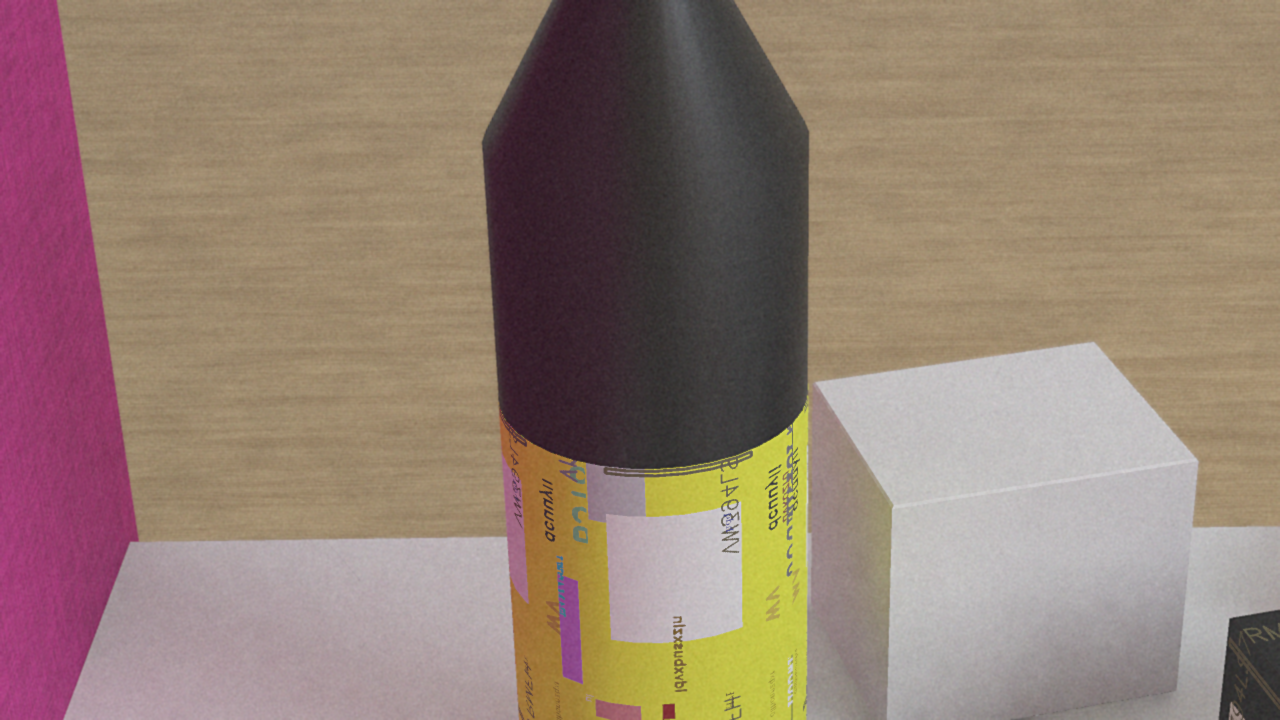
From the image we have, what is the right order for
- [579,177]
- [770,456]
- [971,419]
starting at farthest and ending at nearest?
[971,419]
[770,456]
[579,177]

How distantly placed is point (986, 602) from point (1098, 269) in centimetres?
170.3

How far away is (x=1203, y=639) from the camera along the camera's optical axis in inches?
32.82

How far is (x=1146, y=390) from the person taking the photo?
86.98 inches

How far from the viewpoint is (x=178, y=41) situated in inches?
120.83

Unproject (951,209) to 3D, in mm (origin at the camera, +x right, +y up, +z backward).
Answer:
(331, 160, -2563)

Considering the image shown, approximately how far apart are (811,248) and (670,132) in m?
1.890

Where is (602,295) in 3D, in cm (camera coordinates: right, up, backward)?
(-1.0, 1.7, -62.2)

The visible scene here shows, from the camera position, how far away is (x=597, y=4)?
61.0 cm

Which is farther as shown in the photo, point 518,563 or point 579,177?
point 518,563

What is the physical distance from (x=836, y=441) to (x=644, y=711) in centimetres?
14.9

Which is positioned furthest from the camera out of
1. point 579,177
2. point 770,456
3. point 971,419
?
point 971,419

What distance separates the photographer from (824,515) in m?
0.824

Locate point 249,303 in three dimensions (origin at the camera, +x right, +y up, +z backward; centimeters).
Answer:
(-39.2, 5.7, -241.6)

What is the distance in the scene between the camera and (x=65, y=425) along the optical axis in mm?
820

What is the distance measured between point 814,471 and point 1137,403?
0.368 feet

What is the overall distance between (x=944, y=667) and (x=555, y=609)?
160 mm

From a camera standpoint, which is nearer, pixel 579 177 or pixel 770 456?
pixel 579 177

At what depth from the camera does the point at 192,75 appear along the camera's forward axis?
296.5 cm

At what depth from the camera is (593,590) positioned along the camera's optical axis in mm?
668

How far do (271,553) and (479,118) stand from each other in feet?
6.408

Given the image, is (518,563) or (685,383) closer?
(685,383)

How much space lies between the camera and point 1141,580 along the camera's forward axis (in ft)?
2.564
